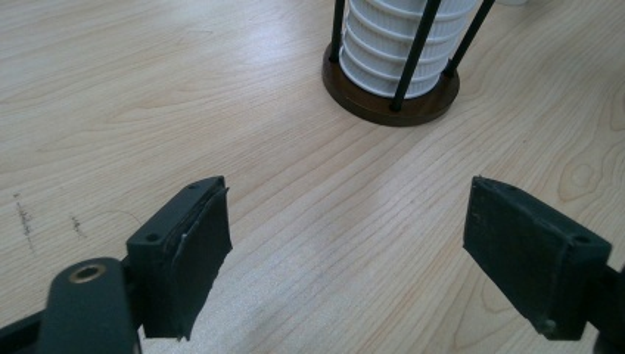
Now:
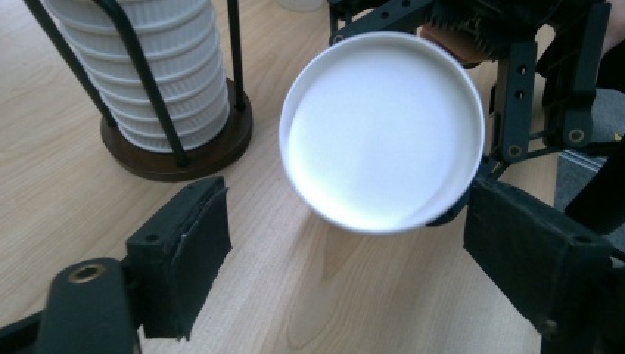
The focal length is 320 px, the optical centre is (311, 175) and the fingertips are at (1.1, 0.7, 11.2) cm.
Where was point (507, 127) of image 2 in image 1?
out of view
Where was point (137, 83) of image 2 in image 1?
[411, 16]
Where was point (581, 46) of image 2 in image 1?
out of view
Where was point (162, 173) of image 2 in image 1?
[375, 111]
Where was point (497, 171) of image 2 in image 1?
out of view
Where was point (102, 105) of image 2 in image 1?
[338, 25]
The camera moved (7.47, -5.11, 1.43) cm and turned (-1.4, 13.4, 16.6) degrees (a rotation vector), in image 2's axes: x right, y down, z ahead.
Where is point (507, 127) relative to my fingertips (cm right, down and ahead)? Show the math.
Same point in image 1: out of view, so can't triangulate
Depth by eye ≈ 12.8 cm
Right of the camera = (x - centre x) × depth / focal length = (507 - 311) × 12.8 / 320 = 7.8 cm
Down from the camera = (y - centre y) × depth / focal length = (127 - 175) × 12.8 / 320 = -1.9 cm
Offset = (right, down, depth) - fingertips = (7.8, -1.9, 12.8) - (1.1, 0.7, 11.2) = (6.7, -2.6, 1.6) cm
Is that point where the fingertips would close? no
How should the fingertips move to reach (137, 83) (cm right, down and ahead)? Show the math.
Same point in image 1: (411, 16)
Lens distortion: small
With the camera's turn undone = (411, 16) rotated by (1.4, -13.4, -16.6) degrees = (286, 0)
Shift in x = 286 - 137 = 149 px
Pixels from centre = 286 - 311 = -25 px
Depth = (focal length × move right - pixels from centre × move ahead) / shift = (320 × 7.47 - (-25) × 1.43) / 149 = (2390.4 - (-35.75)) / 149 = 2426.15 / 149 = 16.3 cm
Right of the camera = (x - centre x) × depth / focal length = (137 - 311) × 16.3 / 320 = -8.9 cm
Down from the camera = (y - centre y) × depth / focal length = (83 - 175) × 16.3 / 320 = -4.7 cm
Offset = (right, down, depth) - fingertips = (-8.9, -4.7, 16.3) - (1.1, 0.7, 11.2) = (-10.0, -5.4, 5.1) cm
Is that point where the fingertips would close? no
